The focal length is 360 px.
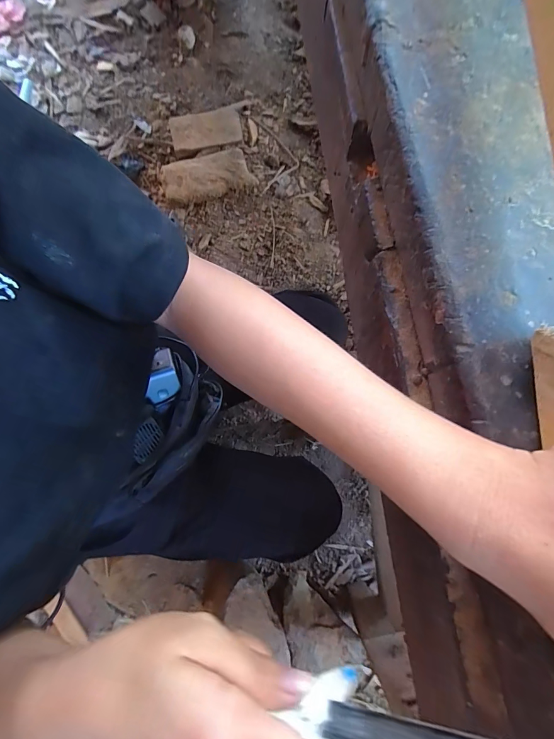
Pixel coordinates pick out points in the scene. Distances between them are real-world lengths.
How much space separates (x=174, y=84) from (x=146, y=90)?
0.075 m

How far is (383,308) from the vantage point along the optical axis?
230mm

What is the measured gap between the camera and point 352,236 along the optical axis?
27.5cm

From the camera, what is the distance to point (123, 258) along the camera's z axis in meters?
0.201

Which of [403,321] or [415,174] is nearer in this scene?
[415,174]

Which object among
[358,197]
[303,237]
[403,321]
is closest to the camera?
[403,321]

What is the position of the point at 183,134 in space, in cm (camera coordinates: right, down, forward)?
(-22.6, -56.7, 86.5)

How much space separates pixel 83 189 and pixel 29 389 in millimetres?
119

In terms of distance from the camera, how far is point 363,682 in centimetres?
69.2

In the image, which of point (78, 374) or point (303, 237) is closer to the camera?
point (78, 374)

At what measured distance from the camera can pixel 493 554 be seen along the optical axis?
0.122m

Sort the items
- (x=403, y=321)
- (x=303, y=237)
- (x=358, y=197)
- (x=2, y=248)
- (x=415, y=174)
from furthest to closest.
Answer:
1. (x=303, y=237)
2. (x=358, y=197)
3. (x=403, y=321)
4. (x=415, y=174)
5. (x=2, y=248)

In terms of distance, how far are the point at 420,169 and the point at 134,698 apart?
27.7 cm

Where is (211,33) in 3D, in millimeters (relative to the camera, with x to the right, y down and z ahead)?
(-178, -909, 968)

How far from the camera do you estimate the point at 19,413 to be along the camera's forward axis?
0.704ft

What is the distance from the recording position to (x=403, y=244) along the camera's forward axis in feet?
0.717

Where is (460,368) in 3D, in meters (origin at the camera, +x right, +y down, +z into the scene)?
(0.091, 0.000, 0.177)

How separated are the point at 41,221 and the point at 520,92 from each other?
27.2cm

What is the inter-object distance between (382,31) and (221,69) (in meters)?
0.961

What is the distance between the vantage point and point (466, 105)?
0.200 meters

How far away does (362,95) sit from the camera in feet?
0.794

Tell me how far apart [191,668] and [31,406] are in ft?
0.554

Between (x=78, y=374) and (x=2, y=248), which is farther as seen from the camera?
(x=78, y=374)
